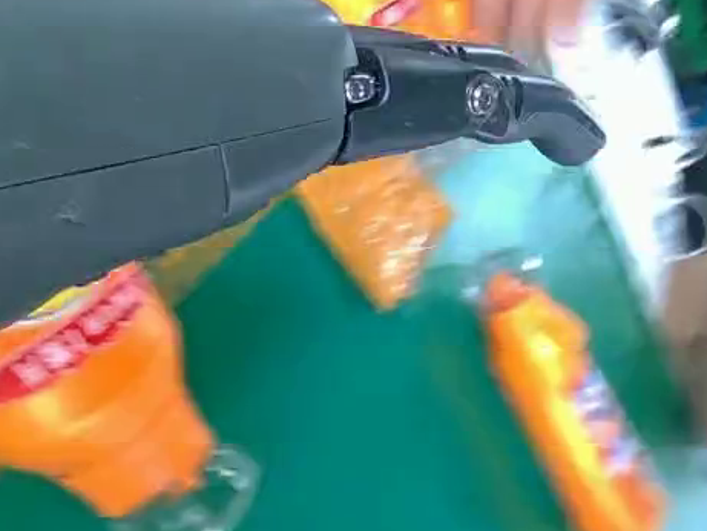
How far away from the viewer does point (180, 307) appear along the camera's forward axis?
35.4 centimetres

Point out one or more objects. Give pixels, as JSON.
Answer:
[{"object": "bottle", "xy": [98, 413]}]

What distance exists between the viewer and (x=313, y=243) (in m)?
0.437

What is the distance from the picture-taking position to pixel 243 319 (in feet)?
1.255

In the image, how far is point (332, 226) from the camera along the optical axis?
1.444ft

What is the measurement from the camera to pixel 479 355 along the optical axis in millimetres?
551

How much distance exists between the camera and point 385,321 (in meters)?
0.472
